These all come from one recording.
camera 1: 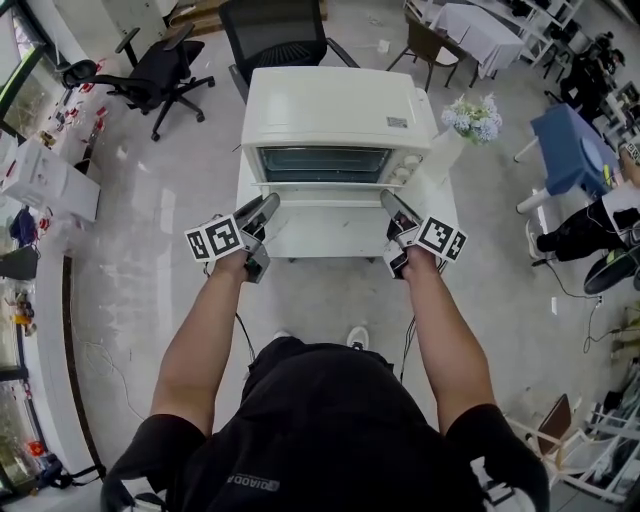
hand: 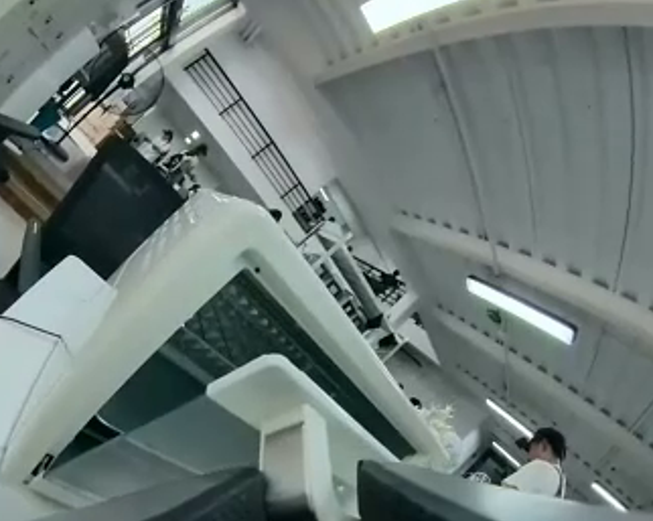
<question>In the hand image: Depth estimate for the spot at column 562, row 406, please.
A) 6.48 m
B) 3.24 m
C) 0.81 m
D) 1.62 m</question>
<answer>B</answer>
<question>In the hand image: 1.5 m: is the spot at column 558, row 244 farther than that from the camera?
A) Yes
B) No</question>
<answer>A</answer>
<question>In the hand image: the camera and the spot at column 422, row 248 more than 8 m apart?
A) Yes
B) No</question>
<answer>B</answer>
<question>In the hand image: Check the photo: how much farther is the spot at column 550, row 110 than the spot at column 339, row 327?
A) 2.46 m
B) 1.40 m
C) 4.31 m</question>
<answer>B</answer>
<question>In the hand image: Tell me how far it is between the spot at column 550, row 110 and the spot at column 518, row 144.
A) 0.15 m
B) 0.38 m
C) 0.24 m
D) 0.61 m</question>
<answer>B</answer>
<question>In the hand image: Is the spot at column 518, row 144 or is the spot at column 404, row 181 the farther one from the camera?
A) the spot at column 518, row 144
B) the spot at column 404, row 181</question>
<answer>B</answer>
